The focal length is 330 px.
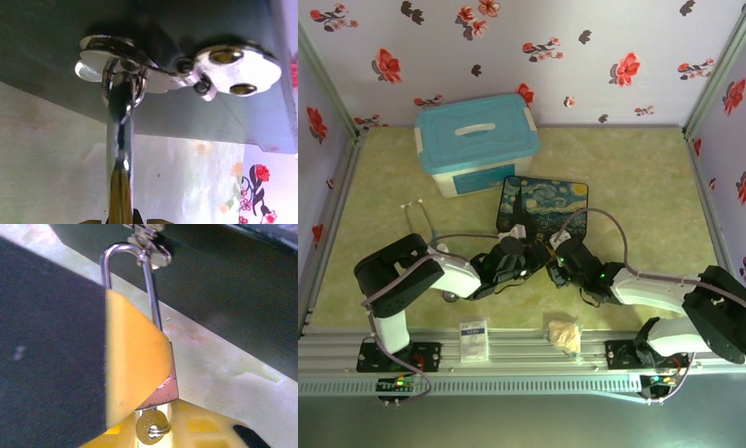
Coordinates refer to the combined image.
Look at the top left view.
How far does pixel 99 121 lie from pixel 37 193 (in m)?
0.049

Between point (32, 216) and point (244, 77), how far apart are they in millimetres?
95

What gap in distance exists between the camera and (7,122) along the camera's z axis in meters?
0.109

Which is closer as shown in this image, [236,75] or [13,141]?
[236,75]

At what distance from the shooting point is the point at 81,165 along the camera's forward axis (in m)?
0.149

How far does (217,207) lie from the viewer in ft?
1.313

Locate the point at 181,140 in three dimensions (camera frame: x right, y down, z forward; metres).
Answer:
(0.026, 0.022, 0.271)

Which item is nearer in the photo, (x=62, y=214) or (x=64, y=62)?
(x=64, y=62)

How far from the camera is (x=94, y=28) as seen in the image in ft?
0.199

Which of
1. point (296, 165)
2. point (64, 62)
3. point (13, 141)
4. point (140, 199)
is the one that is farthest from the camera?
point (296, 165)

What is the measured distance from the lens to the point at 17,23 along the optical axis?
6.2cm

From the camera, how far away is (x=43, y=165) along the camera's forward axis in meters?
0.126

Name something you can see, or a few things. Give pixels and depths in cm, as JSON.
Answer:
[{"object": "hasp", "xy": [119, 65], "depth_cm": 6.5}]

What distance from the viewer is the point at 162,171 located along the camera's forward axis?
237mm

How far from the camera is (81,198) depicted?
5.92 inches

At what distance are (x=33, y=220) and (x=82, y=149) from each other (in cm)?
3.9

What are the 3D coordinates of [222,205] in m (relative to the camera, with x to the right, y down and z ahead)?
(0.091, 0.117, 0.424)
